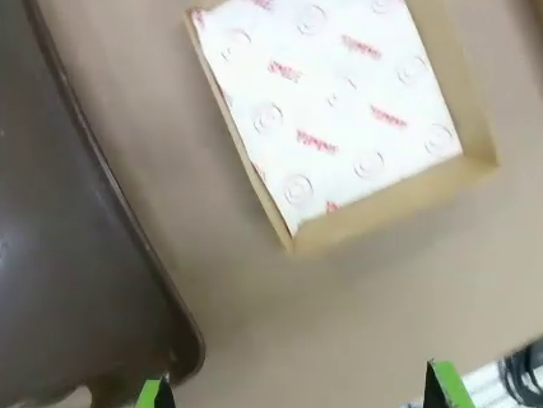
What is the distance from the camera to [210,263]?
0.911 ft

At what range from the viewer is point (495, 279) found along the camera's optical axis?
288 millimetres

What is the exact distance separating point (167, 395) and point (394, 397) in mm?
223

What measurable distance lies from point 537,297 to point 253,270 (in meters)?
0.206

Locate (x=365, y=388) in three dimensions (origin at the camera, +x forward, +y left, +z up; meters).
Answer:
(0.298, -0.064, -0.127)

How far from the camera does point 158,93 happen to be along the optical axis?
25.9cm

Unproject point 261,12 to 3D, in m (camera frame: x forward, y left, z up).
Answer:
(0.252, 0.007, 0.111)

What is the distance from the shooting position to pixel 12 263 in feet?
0.888

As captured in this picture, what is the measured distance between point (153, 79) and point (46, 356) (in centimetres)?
19.9

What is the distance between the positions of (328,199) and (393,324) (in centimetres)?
9.6

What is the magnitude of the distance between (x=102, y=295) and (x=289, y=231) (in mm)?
126

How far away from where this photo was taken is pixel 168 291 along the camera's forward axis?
277mm

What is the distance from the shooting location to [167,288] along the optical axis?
276 mm

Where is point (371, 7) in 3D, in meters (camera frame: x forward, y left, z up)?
(0.253, -0.057, 0.117)

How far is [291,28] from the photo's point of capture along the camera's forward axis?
0.254 metres

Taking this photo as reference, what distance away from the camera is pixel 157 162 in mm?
266

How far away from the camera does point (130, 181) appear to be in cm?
26.7

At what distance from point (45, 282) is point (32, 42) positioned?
151 millimetres
